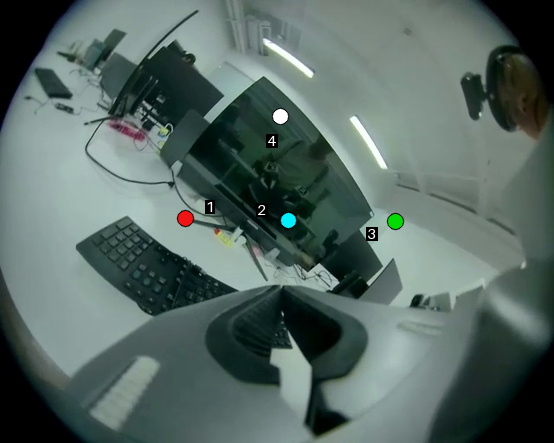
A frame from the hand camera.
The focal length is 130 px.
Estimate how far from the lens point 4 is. 31.3 cm
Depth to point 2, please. 43.1 cm
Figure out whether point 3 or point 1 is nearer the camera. point 1
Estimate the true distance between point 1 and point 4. 40.5 cm
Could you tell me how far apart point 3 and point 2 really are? 332.1 cm
